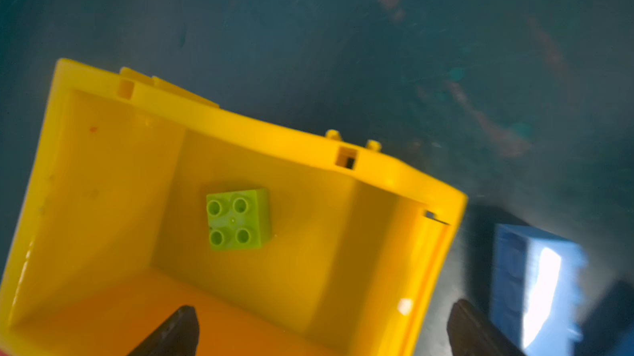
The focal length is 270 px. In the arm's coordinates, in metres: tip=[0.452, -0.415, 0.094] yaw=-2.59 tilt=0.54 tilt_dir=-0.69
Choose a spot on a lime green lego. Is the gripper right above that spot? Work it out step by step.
Lime green lego: pixel (237, 210)
Spot straight below the gripper: (340, 248)
Gap right in the picture ~ -0.057 m
Gap up in the picture ~ 0.024 m
Picture right, in the arm's axes = (cos(yaw), sin(yaw)) = (cos(-2.59), sin(-2.59)) = (-0.852, -0.524)
Picture up, in the arm's axes = (-sin(yaw), cos(yaw)) = (0.524, -0.852)
Move = gap right * picture right + gap up * picture up = -0.057 * (-0.852, -0.524) + 0.024 * (0.524, -0.852) = (0.061, 0.009) m
New position = tip + move = (0.452, -0.415) + (0.061, 0.009) = (0.513, -0.406) m
Distance to move = sqrt(0.061**2 + 0.009**2) = 0.062 m
Lined up (within 0.02 m)? 0.062 >= 0.02, so no
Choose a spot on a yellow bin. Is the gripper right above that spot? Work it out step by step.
Yellow bin: pixel (314, 305)
Spot straight below the gripper: (340, 248)
Gap right in the picture ~ -0.016 m
Gap up in the picture ~ -0.034 m
Picture right, in the arm's axes = (cos(yaw), sin(yaw)) = (cos(-2.59), sin(-2.59)) = (-0.852, -0.524)
Picture up, in the arm's axes = (-sin(yaw), cos(yaw)) = (0.524, -0.852)
Move = gap right * picture right + gap up * picture up = -0.016 * (-0.852, -0.524) + (-0.034) * (0.524, -0.852) = (-0.004, 0.037) m
New position = tip + move = (0.452, -0.415) + (-0.004, 0.037) = (0.448, -0.378) m
Distance to move = sqrt((-0.004)**2 + 0.037**2) = 0.037 m
Lined up (within 0.02 m)? 0.037 >= 0.02, so no
